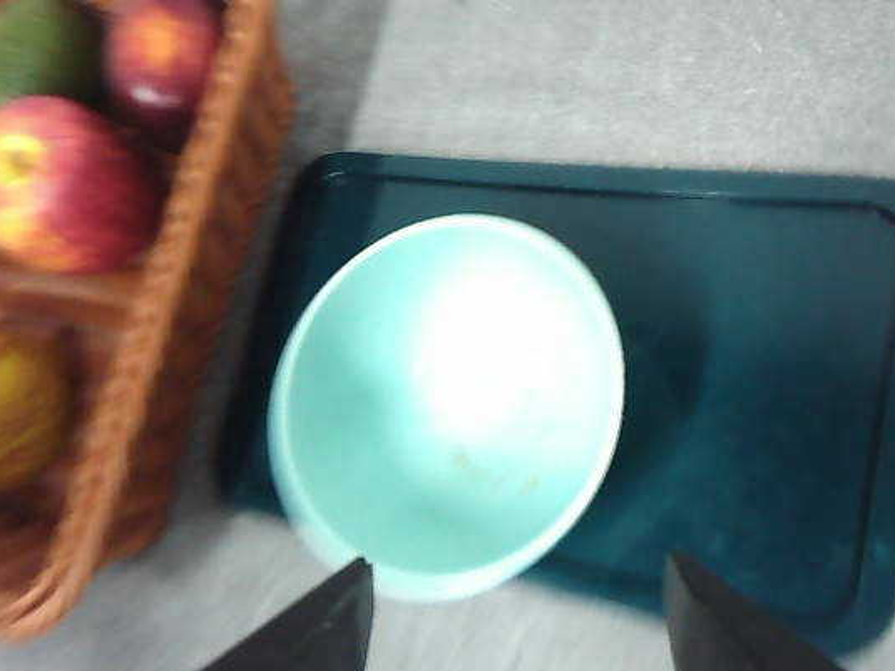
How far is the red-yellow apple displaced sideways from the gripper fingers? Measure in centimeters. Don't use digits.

eighteen centimetres to the left

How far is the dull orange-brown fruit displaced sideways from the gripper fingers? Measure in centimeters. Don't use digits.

twenty-one centimetres to the left

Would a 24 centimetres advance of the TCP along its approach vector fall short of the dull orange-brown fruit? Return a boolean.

false

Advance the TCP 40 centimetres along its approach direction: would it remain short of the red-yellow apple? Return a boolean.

false

